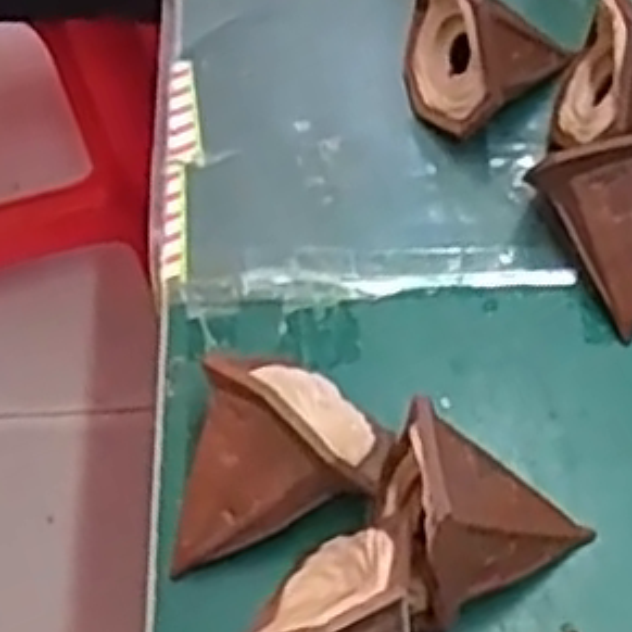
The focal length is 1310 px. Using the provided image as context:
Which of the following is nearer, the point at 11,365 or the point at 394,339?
the point at 394,339

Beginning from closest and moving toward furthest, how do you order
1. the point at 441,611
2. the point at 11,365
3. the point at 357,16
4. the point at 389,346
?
the point at 441,611, the point at 389,346, the point at 357,16, the point at 11,365

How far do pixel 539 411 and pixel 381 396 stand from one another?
5.4cm

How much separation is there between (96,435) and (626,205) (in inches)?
33.62

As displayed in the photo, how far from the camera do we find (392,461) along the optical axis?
1.338 feet

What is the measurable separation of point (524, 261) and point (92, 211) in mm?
742

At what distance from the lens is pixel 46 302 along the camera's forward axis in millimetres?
1267

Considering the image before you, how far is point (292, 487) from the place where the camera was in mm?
391

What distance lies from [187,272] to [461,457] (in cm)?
13.6

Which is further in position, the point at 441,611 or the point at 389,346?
the point at 389,346

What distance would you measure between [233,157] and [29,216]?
0.702 meters

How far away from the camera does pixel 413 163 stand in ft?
1.587

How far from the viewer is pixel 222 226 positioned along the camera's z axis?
0.474 metres

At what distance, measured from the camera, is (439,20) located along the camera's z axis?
0.480 m

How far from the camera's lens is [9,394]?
1241mm

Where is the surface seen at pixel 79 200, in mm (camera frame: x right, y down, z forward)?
(-202, -100, 1143)

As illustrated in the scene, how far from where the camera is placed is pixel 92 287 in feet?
4.148

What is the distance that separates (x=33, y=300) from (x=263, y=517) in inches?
35.81

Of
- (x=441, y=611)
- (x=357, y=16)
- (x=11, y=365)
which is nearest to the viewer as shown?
(x=441, y=611)

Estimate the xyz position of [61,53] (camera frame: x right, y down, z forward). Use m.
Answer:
(-0.178, -0.185, 0.927)

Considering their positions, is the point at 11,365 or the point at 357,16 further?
the point at 11,365

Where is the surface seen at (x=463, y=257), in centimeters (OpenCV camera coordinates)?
(5.2, -2.1, 46.2)

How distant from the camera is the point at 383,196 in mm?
477
